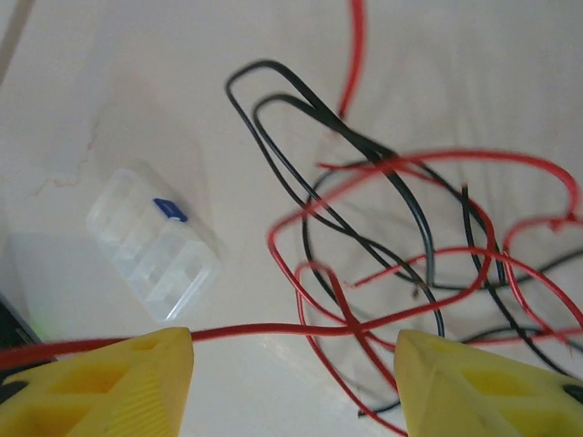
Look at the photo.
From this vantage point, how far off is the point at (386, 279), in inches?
about 8.8 inches
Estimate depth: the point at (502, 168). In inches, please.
about 8.0 inches
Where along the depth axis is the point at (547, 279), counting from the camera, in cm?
about 18.9 centimetres
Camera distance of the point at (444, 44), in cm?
about 22.5 centimetres
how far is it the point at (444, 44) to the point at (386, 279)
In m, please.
about 0.153 metres
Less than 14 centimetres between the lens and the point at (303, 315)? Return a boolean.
false
